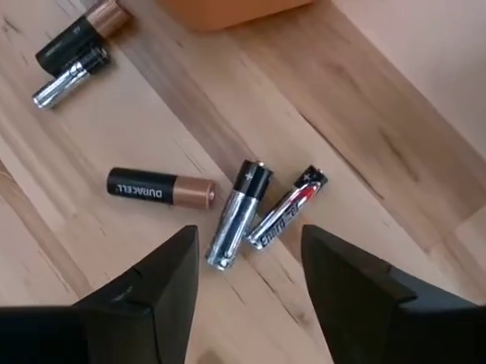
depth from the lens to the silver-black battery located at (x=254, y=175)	14 cm
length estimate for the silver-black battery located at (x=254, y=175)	5 cm
